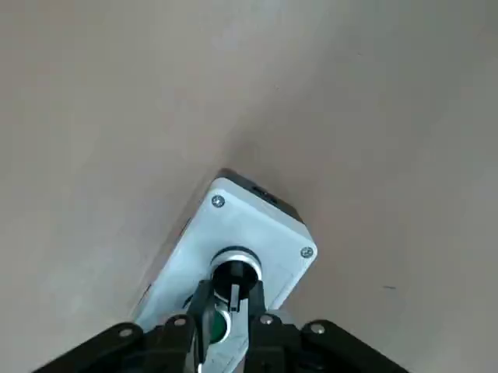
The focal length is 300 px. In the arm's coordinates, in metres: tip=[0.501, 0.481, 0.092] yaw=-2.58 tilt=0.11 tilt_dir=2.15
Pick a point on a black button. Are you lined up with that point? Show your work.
Black button: at (231, 265)
Going straight down, the gripper lands at: (233, 293)
Gap right in the image ≈ -0.001 m
Gap up in the image ≈ 0.014 m
Image right, in the arm's axes = (cos(yaw), sin(yaw)) = (cos(-2.58), sin(-2.58)) = (-0.846, -0.533)
Image up, in the arm's axes = (-sin(yaw), cos(yaw)) = (0.533, -0.846)
Move = gap right × image right + gap up × image up = -0.001 × (-0.846, -0.533) + 0.014 × (0.533, -0.846) = (0.008, -0.011) m
New position = tip + move = (0.501, 0.481) + (0.008, -0.011) = (0.509, 0.470) m
Distance to move = √(0.008² + (-0.011)²) = 0.014 m
Lined up (within 0.02 m)? 0.014 < 0.02, so yes
